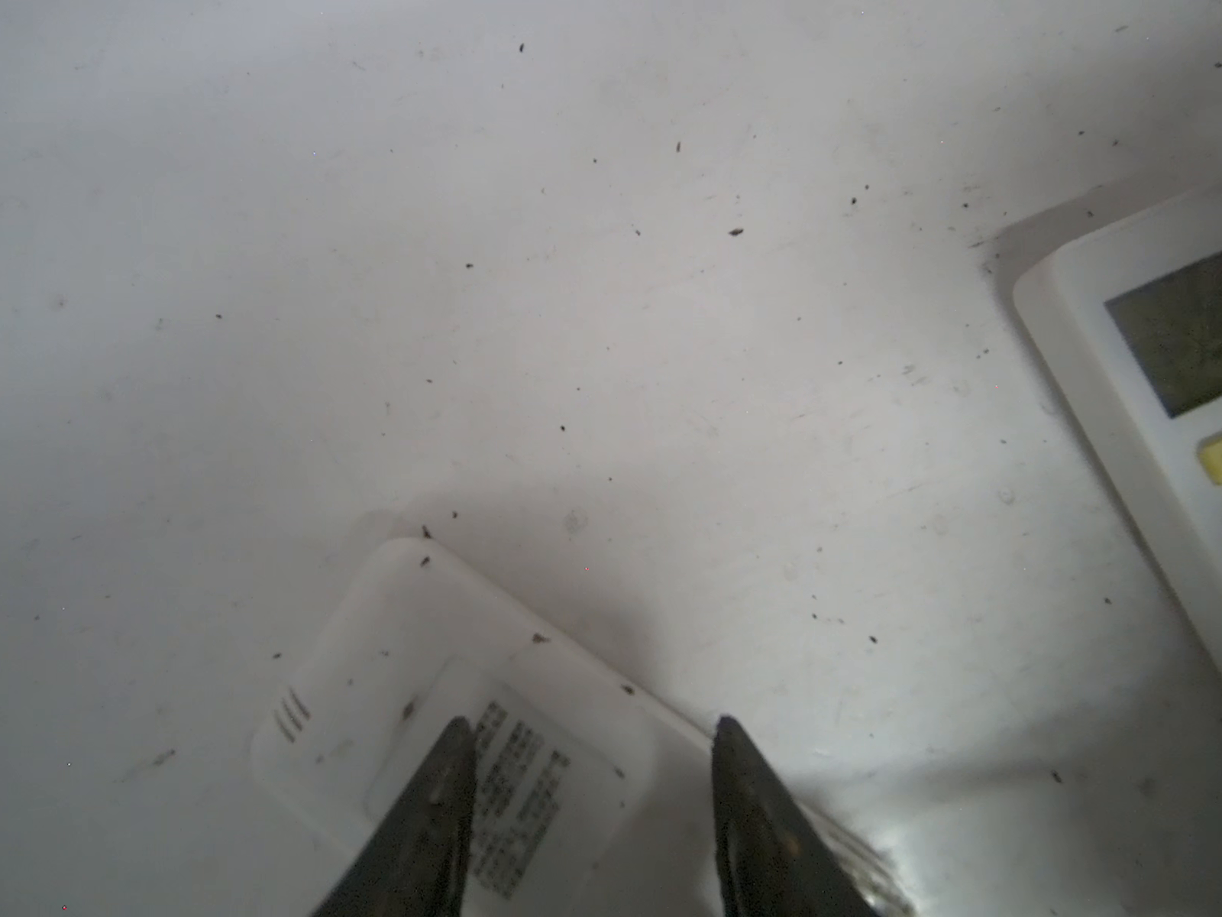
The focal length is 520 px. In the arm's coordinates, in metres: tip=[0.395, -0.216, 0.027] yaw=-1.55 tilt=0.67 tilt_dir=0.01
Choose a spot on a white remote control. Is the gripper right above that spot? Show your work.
White remote control: pixel (1172, 313)
Where the gripper would land: (586, 738)
Gap right in the image ≈ 0.129 m
Gap up in the image ≈ 0.079 m
Image right, in the arm's axes = (cos(yaw), sin(yaw)) = (cos(-1.55), sin(-1.55)) = (0.021, -1.000)
Image up, in the arm's axes = (-sin(yaw), cos(yaw)) = (1.000, 0.021)
Move = gap right * image right + gap up * image up = 0.129 * (0.021, -1.000) + 0.079 * (1.000, 0.021) = (0.082, -0.127) m
Target = tip + move = (0.395, -0.216) + (0.082, -0.127) = (0.477, -0.343) m
Length of the move = sqrt(0.082^2 + (-0.127)^2) = 0.151 m
Lined up (within 0.02 m)? 0.151 >= 0.02, so no
